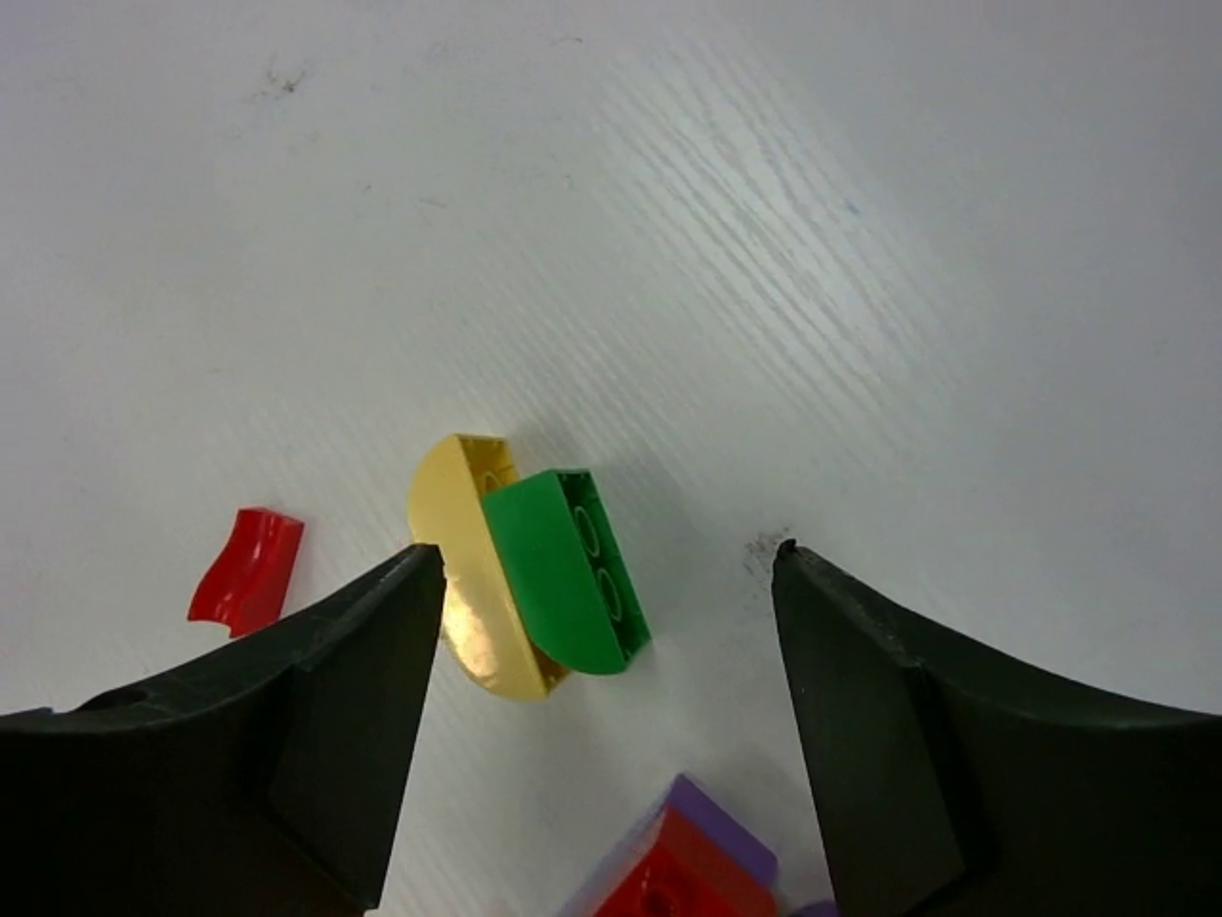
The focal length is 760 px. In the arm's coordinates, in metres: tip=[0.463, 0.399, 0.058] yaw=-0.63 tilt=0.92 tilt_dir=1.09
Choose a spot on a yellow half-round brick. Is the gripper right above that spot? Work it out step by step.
Yellow half-round brick: pixel (459, 554)
Going straight down, the gripper lands at: (641, 544)
Gap right in the picture ≈ -0.037 m
Gap up in the picture ≈ -0.001 m
Picture right, in the arm's axes = (cos(yaw), sin(yaw)) = (cos(-0.63), sin(-0.63)) = (0.808, -0.589)
Picture up, in the arm's axes = (-sin(yaw), cos(yaw)) = (0.589, 0.808)
Move = gap right * picture right + gap up * picture up = -0.037 * (0.808, -0.589) + (-0.001) * (0.589, 0.808) = (-0.030, 0.021) m
New position = tip + move = (0.463, 0.399) + (-0.030, 0.021) = (0.433, 0.420) m
Distance to move = sqrt((-0.030)^2 + 0.021^2) = 0.037 m
Lined up (within 0.02 m)? 0.037 >= 0.02, so no
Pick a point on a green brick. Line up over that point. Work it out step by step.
Green brick: pixel (564, 574)
Going straight down, the gripper lands at: (641, 544)
Gap right in the picture ≈ -0.012 m
Gap up in the picture ≈ -0.005 m
Picture right, in the arm's axes = (cos(yaw), sin(yaw)) = (cos(-0.63), sin(-0.63)) = (0.808, -0.589)
Picture up, in the arm's axes = (-sin(yaw), cos(yaw)) = (0.589, 0.808)
Move = gap right * picture right + gap up * picture up = -0.012 * (0.808, -0.589) + (-0.005) * (0.589, 0.808) = (-0.013, 0.003) m
New position = tip + move = (0.463, 0.399) + (-0.013, 0.003) = (0.450, 0.402) m
Distance to move = sqrt((-0.013)^2 + 0.003^2) = 0.013 m
Lined up already (within 0.02 m)? 0.013 < 0.02, so yes
